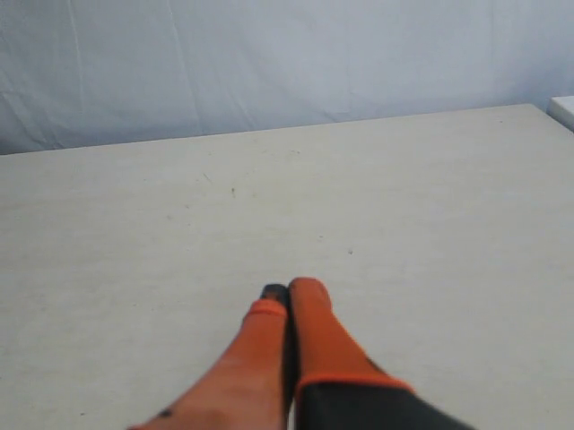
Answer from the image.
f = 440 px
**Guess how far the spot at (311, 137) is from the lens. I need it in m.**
about 0.590 m

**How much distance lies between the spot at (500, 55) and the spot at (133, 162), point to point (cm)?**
about 50.6 cm

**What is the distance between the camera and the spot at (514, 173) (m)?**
about 0.455 m

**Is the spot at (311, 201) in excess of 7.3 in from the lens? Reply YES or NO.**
YES

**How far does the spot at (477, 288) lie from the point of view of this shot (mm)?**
about 329 mm

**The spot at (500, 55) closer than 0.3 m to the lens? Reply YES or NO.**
NO

